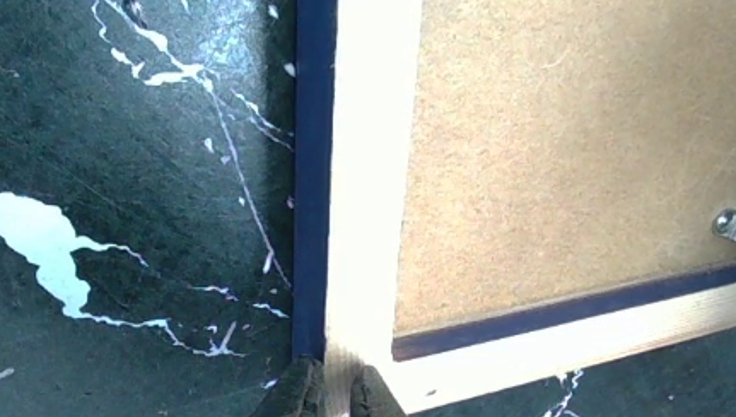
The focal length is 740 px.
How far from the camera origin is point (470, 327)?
170 mm

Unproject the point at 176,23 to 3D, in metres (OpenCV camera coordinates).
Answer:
(-0.031, -0.030, 0.123)

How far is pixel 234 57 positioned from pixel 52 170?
0.04 metres

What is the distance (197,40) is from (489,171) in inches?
2.52

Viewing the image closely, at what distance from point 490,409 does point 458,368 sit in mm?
37

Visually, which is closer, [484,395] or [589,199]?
[589,199]

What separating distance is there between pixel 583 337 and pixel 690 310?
37 millimetres

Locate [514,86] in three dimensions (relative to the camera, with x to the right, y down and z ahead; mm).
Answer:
(29, -23, 149)

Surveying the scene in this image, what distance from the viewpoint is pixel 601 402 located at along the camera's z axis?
221mm

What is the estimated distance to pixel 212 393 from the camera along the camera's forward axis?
6.14 inches

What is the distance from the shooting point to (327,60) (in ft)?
0.42

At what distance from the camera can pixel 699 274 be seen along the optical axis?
0.654 feet

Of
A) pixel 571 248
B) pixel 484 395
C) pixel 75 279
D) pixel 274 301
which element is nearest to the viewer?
pixel 75 279

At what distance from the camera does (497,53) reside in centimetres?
14.4

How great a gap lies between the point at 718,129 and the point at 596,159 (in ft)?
0.12

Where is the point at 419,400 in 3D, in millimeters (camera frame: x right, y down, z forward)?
(12, 45, 168)

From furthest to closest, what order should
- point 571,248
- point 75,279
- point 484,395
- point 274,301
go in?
1. point 484,395
2. point 571,248
3. point 274,301
4. point 75,279

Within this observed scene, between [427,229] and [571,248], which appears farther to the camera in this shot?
[571,248]

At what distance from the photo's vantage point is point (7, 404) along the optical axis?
13.6 centimetres

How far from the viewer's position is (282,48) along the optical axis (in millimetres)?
133

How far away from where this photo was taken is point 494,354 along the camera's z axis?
0.567 feet

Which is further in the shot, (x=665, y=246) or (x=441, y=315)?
(x=665, y=246)

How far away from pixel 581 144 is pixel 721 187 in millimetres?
51
